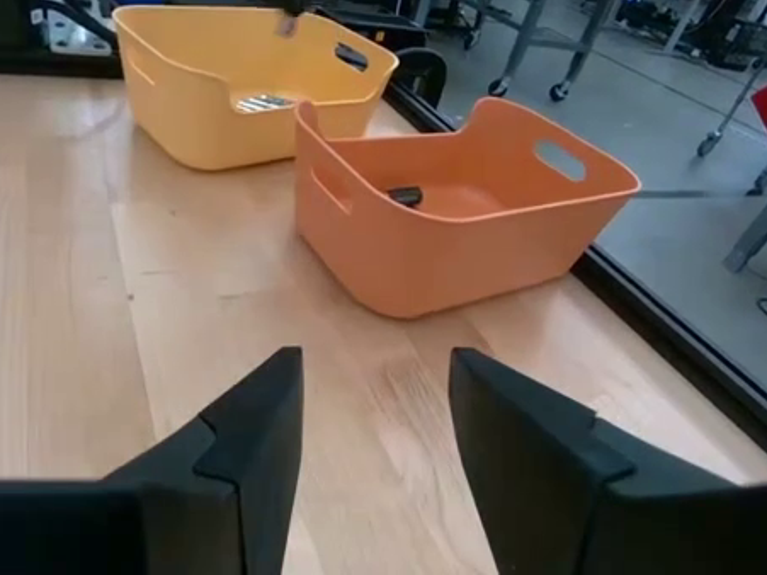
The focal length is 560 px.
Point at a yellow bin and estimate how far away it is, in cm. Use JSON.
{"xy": [182, 72], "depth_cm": 35.4}
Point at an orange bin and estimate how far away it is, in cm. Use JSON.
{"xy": [497, 233], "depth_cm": 29.1}
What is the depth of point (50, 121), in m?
0.415
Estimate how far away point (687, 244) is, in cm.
248.0
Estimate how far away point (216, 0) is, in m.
2.044
